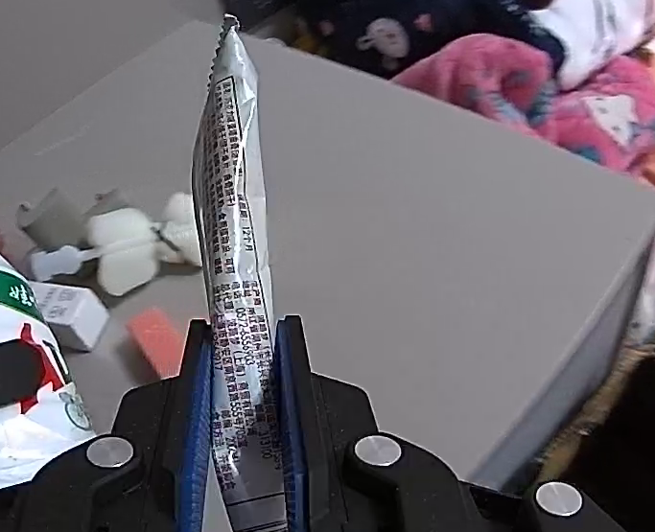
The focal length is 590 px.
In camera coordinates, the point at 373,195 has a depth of 34.6 centimeters.
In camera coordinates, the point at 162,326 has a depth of 29.3 centimeters.
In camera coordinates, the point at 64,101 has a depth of 52.2 centimeters.
